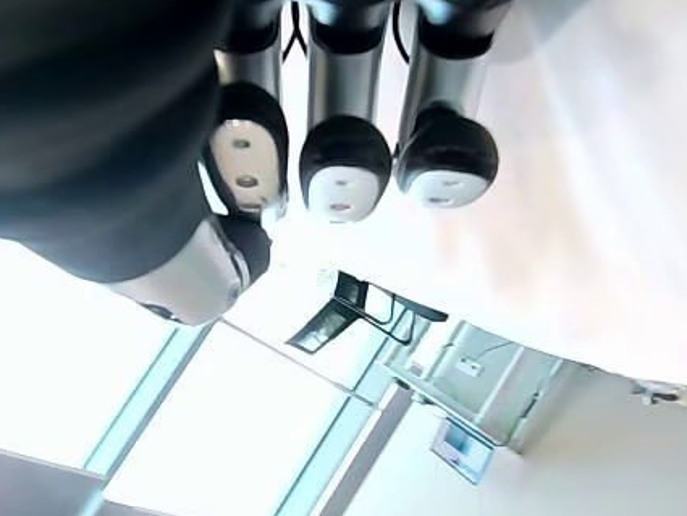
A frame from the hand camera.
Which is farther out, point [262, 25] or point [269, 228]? point [269, 228]
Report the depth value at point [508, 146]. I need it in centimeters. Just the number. 16.7
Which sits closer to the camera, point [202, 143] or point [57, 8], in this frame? point [57, 8]
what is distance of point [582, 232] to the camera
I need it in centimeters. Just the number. 17.3
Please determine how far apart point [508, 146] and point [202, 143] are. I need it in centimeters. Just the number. 12.7
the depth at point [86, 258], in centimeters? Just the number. 6.6
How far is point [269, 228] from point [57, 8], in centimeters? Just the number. 9.0
